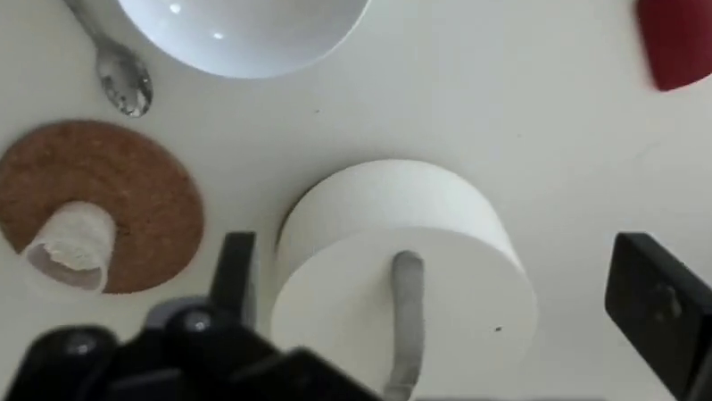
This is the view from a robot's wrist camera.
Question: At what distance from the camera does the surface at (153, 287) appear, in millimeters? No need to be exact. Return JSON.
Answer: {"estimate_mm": 626}

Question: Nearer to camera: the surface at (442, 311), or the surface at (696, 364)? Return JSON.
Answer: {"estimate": "surface at (696, 364)"}

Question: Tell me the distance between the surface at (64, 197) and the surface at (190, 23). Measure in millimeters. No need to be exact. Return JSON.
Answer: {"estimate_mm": 208}

